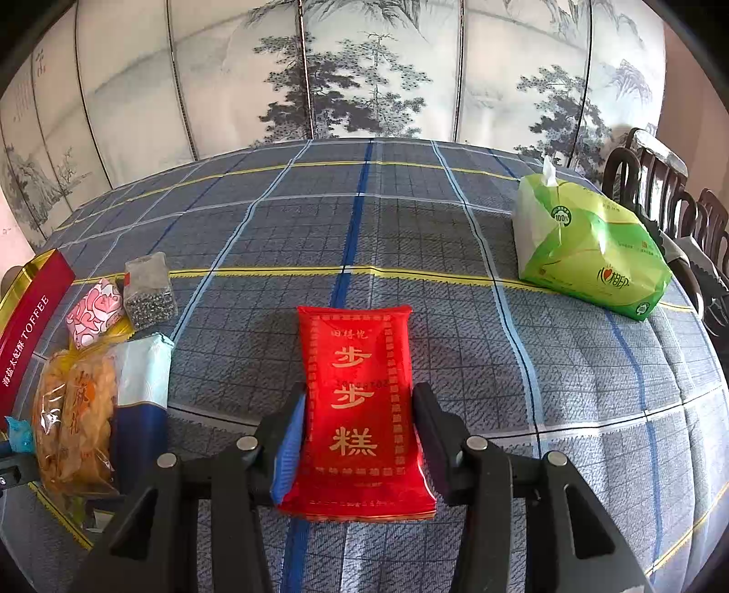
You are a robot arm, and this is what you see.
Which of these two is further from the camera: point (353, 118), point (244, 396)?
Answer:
point (353, 118)
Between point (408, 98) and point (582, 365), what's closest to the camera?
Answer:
Point (582, 365) is the nearer one.
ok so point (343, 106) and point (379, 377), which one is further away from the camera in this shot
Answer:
That would be point (343, 106).
